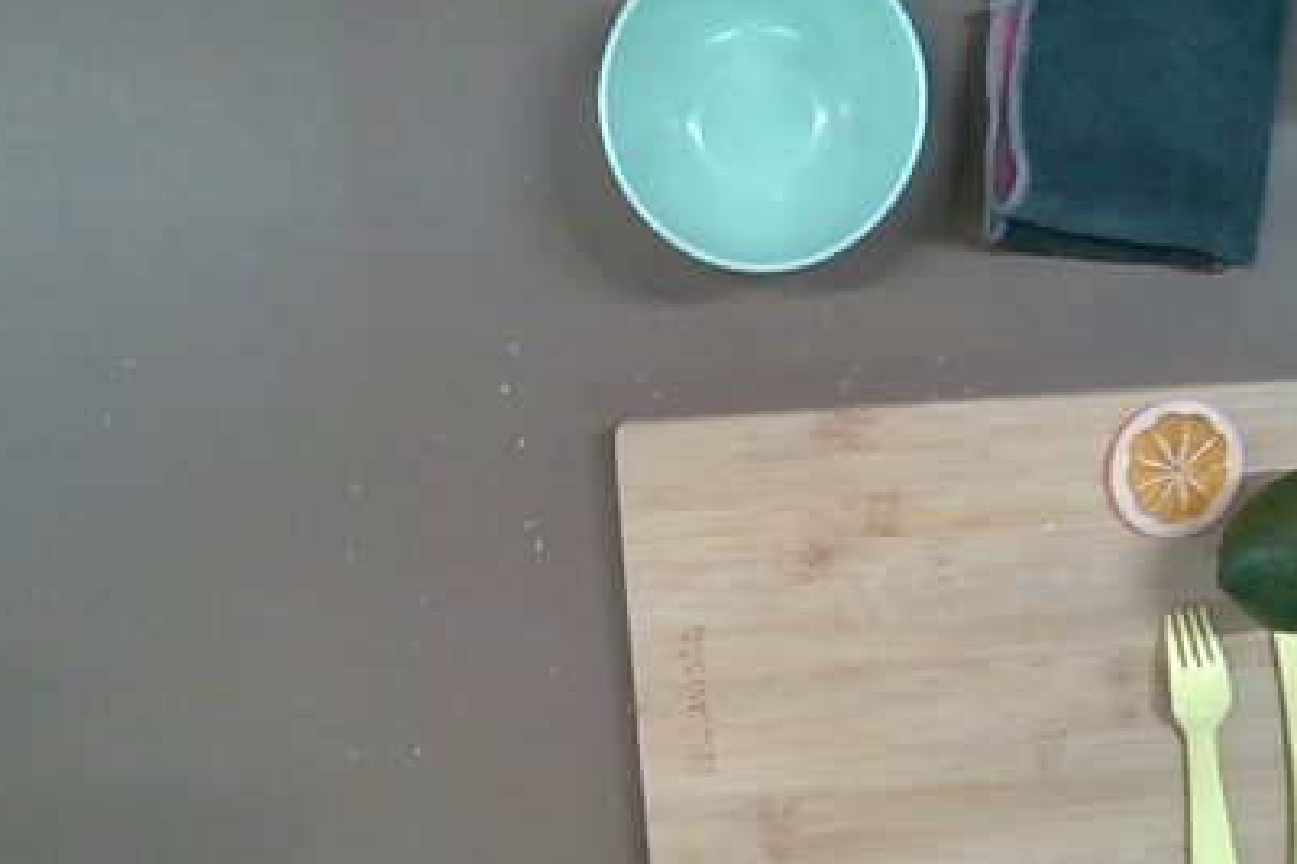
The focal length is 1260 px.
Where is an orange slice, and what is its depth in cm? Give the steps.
Location: (1175, 464)
Edge pixels: (1107, 467), (1243, 467)
Apparent size = 1243 - 1107 = 136 px
Actual size ~ 5.8 cm
Distance = focal length * actual size / apparent size = 1260 * 5.8 / 136 = 53.7 cm
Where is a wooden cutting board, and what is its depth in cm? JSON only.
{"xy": [894, 609], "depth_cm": 54.0}
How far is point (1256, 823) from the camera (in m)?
0.564
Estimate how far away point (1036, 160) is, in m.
0.481
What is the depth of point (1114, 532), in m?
0.534
